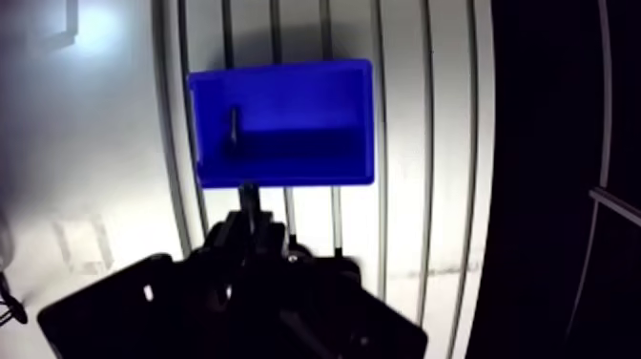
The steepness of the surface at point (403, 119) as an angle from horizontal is 0 degrees.
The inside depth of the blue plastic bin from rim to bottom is 2.7 in.
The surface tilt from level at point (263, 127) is 3 degrees.
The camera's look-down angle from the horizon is 74 degrees.
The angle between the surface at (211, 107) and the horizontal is 54 degrees.
